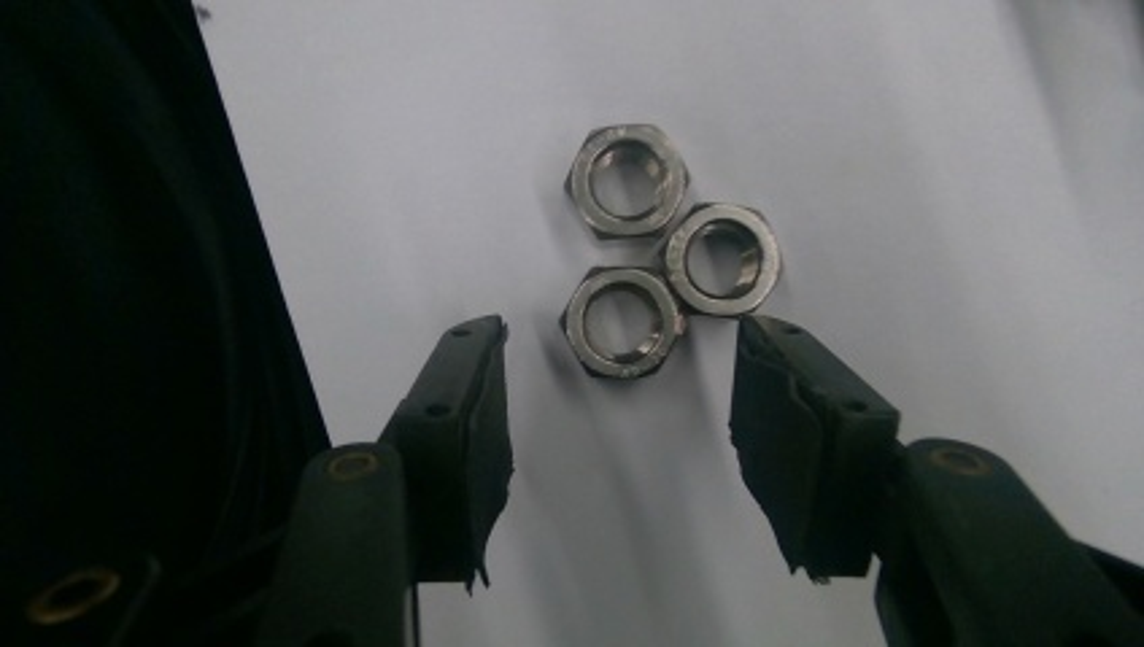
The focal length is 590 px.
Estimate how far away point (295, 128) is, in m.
0.119
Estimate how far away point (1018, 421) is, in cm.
11.8
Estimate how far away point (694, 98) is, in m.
0.118
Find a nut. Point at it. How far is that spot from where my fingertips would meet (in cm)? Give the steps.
Where the fingertips would meet: at (617, 357), depth: about 11.2 cm
Nut: at (632, 144), depth: about 11.0 cm
Forward = object depth - fingertip depth = 11.0 - 11.2 = -0.2 cm
Right of the fingertips: about 0.3 cm
Down from the fingertips: about -4.0 cm
Straight-line distance = sqrt(forward^2 + right^2 + down^2) = sqrt((-0.2)^2 + 0.3^2 + (-4.0)^2) = 4.0 cm
